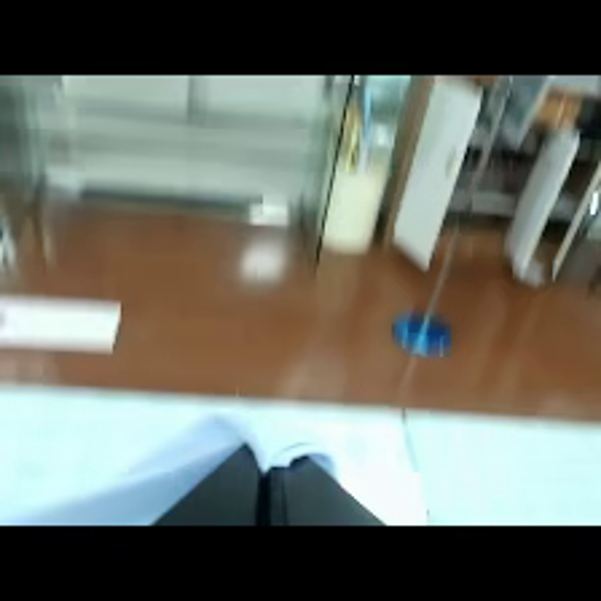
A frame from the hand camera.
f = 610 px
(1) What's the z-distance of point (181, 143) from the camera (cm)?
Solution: Roughly 286.2 centimetres
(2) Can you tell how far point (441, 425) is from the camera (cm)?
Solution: Roughly 99.6 centimetres
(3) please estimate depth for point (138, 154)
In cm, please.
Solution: Roughly 288.3 centimetres
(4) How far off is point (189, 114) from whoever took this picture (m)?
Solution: Roughly 2.792 metres
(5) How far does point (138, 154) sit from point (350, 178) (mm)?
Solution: Roughly 1013 millimetres
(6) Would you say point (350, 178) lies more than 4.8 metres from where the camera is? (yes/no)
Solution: No
